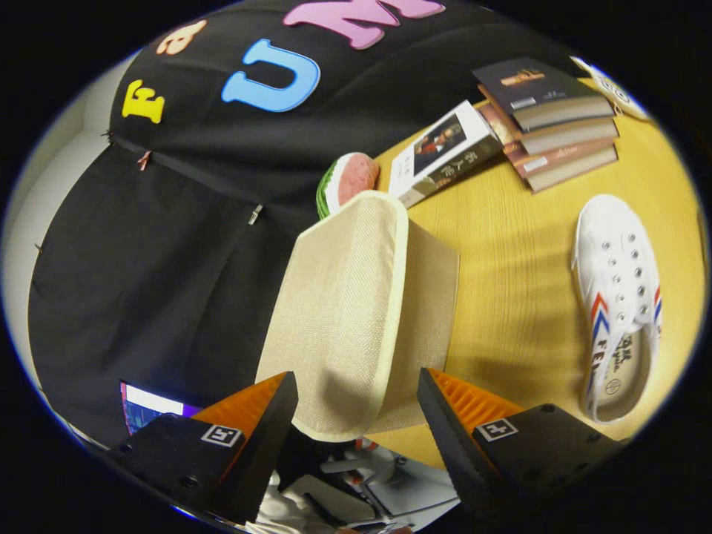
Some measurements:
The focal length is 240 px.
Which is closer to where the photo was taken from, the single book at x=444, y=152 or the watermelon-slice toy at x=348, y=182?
single book
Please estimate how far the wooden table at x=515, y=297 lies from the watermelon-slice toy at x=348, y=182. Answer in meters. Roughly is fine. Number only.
0.47
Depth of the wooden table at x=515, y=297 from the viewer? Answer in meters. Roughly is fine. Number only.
0.24
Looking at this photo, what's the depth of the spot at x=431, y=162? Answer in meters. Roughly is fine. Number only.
0.38
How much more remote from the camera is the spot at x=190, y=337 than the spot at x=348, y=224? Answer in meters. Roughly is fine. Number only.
0.59
